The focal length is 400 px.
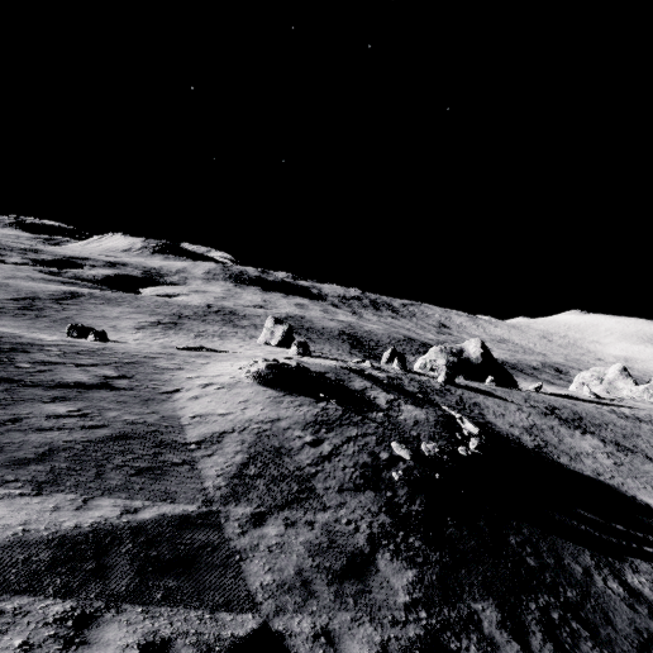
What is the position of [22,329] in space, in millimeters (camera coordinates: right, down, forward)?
(-35796, 510, 45339)

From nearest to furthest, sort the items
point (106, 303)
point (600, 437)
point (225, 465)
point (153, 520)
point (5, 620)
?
1. point (5, 620)
2. point (153, 520)
3. point (225, 465)
4. point (600, 437)
5. point (106, 303)

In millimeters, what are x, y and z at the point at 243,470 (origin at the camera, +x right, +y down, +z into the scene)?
(-2686, 4657, 12719)

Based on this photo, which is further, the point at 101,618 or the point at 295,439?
the point at 295,439

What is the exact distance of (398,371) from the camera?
43.6 m

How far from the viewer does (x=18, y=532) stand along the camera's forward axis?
6.35m

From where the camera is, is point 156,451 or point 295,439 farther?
point 295,439

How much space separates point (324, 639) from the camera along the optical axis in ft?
23.4

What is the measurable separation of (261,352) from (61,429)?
36.0 meters

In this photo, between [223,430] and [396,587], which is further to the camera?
[223,430]

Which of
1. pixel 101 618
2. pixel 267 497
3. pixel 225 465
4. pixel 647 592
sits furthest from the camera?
pixel 647 592

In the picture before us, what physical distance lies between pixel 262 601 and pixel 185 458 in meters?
5.96

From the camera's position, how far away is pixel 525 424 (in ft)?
109

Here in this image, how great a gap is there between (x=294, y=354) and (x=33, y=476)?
40172mm

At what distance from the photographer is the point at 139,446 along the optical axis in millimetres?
12075

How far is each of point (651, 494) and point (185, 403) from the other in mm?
26396

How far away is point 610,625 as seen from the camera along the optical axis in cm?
1133

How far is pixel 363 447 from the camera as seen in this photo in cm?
1709

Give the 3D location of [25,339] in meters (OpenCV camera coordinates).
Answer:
(-15.76, 0.76, 20.21)

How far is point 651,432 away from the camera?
43.3m

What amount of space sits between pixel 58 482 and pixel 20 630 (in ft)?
17.3

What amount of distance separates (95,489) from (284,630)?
5.55 m

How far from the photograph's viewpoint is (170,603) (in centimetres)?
641
